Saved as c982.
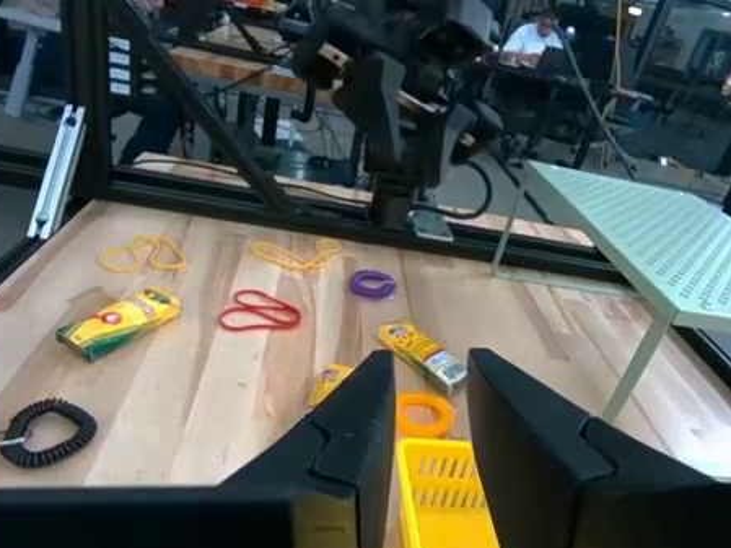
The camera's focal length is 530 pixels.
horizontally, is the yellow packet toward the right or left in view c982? Left
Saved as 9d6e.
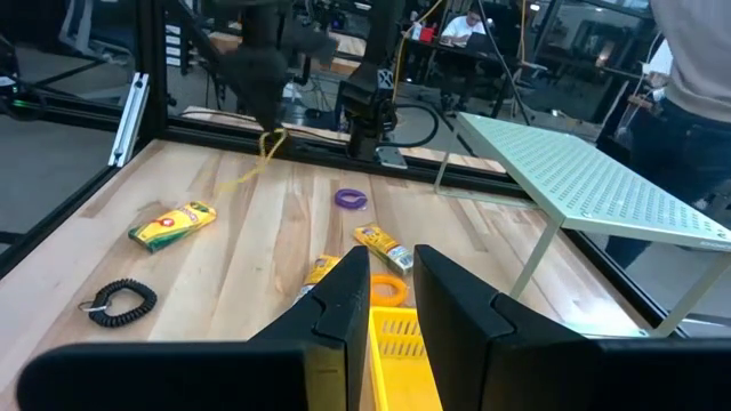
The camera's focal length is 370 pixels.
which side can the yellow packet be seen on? Left
